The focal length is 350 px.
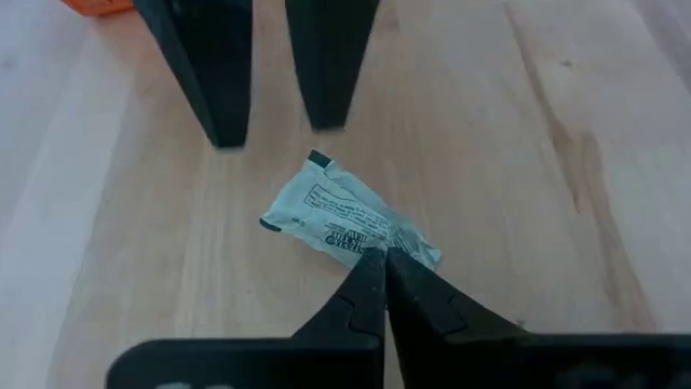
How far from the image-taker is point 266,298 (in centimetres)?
12.0

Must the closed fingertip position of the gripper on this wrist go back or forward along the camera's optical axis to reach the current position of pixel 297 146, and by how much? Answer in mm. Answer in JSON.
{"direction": "forward", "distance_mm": 37}

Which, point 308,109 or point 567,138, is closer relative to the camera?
point 308,109

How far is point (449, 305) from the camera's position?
68 mm

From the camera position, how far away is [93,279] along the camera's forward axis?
0.451 feet

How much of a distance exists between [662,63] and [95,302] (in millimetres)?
232

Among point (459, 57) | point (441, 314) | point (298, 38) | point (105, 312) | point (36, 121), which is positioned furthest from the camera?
point (36, 121)

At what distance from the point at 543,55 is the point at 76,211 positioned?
21.2 cm

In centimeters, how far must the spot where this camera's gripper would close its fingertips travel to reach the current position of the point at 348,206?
1.9

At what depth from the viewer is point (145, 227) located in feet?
0.470

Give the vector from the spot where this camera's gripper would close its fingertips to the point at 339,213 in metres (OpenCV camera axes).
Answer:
(-0.013, -0.014, 0.000)

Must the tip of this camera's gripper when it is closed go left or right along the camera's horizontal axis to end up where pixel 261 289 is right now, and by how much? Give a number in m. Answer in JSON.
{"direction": "left", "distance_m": 0.040}

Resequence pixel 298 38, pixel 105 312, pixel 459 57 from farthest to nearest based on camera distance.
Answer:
pixel 459 57 > pixel 105 312 > pixel 298 38

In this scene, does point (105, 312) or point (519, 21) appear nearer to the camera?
point (105, 312)

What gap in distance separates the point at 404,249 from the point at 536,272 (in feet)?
0.134

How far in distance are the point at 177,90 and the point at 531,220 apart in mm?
171

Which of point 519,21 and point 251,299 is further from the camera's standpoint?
point 519,21

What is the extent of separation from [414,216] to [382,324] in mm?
64

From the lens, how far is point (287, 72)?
16.7cm

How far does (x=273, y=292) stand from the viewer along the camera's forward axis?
12.0 centimetres

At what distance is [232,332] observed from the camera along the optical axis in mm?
117

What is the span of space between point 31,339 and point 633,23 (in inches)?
10.46

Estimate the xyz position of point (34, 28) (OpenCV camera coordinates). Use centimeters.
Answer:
(-21.1, -11.3, 23.3)

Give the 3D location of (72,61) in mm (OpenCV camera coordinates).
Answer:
(-165, -82, 207)

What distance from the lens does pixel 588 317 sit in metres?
0.098

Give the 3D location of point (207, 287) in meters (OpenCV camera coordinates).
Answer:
(-0.051, 0.033, 0.126)

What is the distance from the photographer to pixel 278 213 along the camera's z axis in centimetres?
10.8
